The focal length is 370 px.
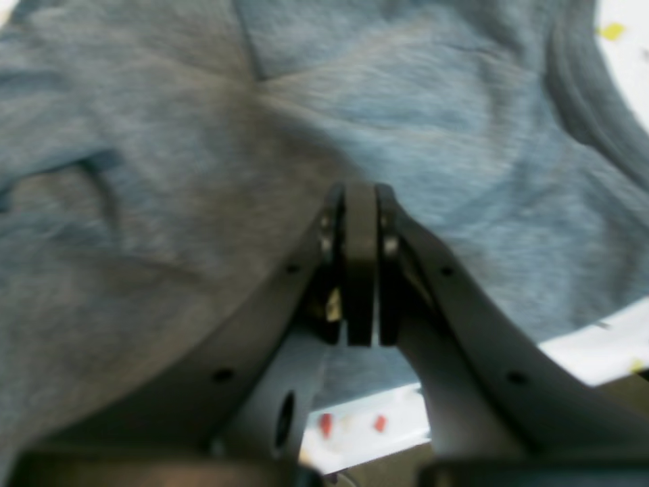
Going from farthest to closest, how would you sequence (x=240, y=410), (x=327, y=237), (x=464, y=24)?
(x=464, y=24)
(x=327, y=237)
(x=240, y=410)

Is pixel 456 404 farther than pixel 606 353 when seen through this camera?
No

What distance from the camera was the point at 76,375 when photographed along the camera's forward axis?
0.630 ft

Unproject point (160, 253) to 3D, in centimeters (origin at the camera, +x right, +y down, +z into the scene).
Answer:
(-7.6, 0.5, 18.4)

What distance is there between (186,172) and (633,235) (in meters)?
0.219

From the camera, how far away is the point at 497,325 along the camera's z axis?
65mm

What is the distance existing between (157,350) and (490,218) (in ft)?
0.564

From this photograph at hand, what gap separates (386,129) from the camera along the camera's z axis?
6.94 inches

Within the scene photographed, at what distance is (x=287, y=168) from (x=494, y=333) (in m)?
0.137

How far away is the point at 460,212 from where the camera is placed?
0.176 metres

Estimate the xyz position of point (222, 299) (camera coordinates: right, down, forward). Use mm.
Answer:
(-48, 27, 183)

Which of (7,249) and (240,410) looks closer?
(240,410)

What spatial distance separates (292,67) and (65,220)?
125mm

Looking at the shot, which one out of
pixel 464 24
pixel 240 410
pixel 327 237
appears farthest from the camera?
pixel 464 24

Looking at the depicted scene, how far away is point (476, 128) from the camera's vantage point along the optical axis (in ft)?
0.564

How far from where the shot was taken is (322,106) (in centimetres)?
17.8

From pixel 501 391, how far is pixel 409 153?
14.1 centimetres

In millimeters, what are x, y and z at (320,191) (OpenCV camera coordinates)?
(-1, -25, 179)

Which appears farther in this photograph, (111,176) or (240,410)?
(111,176)

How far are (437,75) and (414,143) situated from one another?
0.110 ft

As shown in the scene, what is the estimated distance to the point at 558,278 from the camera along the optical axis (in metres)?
0.173

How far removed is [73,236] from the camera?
0.184m

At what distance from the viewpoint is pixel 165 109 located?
7.28 inches
